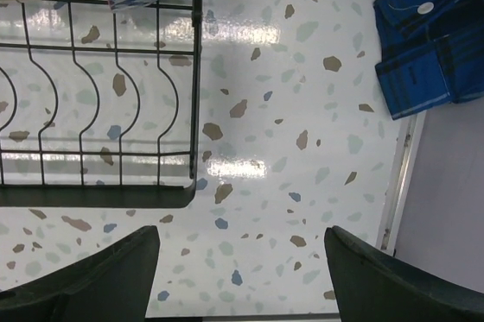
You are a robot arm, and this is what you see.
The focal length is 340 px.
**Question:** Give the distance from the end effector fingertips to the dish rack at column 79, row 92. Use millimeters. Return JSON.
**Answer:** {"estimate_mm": 252}

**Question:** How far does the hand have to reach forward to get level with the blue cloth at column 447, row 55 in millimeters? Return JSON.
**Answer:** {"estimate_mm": 209}

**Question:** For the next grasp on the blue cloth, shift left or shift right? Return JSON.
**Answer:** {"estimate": "right"}

